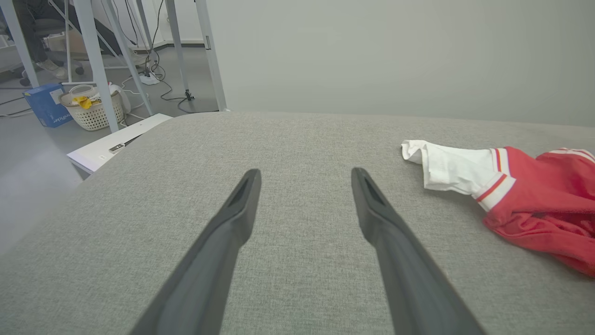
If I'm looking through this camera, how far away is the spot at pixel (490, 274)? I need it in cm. 16.4 centimetres.
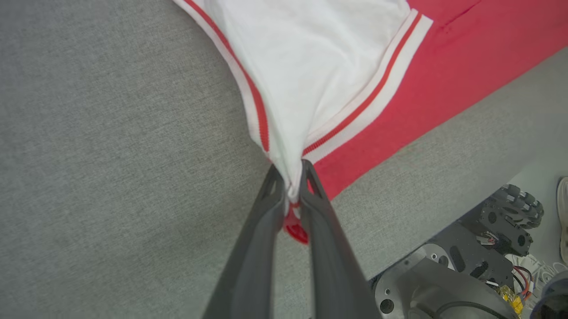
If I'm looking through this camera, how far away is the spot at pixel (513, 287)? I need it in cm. 38.1 centimetres.
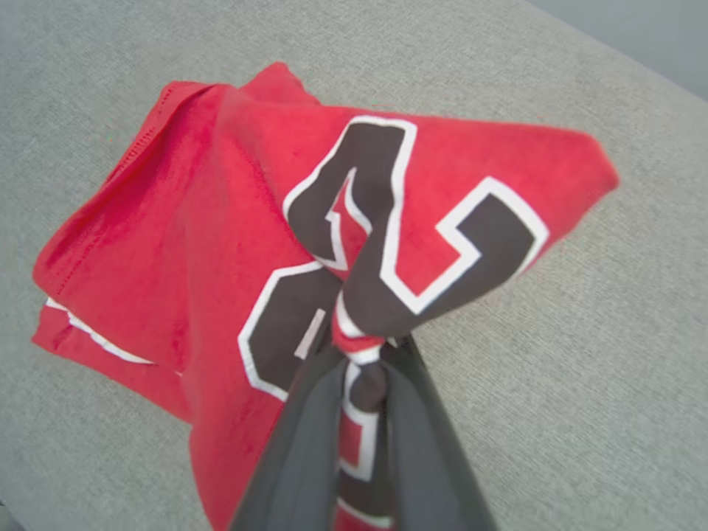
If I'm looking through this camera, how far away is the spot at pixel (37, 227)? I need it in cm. 19.6 centimetres.
